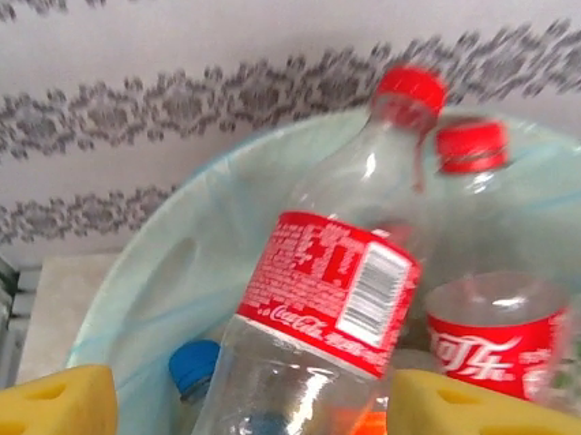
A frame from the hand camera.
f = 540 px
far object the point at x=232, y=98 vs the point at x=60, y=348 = point at x=60, y=348
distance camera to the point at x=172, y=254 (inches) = 10
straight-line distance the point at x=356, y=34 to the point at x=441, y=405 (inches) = 13
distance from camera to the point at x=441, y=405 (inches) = 3
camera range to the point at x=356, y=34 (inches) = 14
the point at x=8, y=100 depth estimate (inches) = 15
